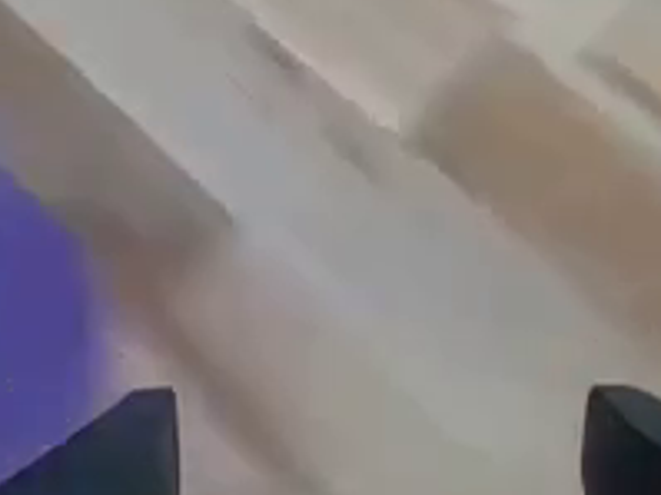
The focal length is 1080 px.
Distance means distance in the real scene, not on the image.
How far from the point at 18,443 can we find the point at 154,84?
0.11 m

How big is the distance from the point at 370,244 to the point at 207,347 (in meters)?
0.05

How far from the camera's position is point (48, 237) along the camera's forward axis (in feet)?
0.91

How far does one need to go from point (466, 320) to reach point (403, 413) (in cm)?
2.7

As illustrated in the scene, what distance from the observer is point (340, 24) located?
0.30 m

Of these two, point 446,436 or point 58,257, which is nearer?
point 446,436

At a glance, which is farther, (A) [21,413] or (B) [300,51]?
(B) [300,51]

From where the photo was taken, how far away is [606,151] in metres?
0.27

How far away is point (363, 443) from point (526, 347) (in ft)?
0.15

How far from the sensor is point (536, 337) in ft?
0.85

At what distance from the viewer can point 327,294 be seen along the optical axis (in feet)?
0.91

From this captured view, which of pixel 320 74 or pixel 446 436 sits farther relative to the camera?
pixel 320 74

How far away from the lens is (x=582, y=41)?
0.905 ft

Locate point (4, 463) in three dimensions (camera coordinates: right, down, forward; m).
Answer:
(-0.076, 0.050, 0.249)

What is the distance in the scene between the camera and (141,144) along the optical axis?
30.6cm

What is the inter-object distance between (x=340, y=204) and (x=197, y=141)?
0.154 ft

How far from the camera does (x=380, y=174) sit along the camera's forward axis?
0.28 m

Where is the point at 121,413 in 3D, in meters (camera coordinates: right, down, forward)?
(-0.019, 0.015, 0.098)

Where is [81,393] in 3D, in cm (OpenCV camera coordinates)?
(-6.5, 3.8, 28.1)

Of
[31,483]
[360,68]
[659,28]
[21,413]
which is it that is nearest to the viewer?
[31,483]

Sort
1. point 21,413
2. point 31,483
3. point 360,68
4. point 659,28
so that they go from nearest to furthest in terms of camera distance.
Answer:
1. point 31,483
2. point 21,413
3. point 659,28
4. point 360,68

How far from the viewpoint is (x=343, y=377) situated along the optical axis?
0.27 metres
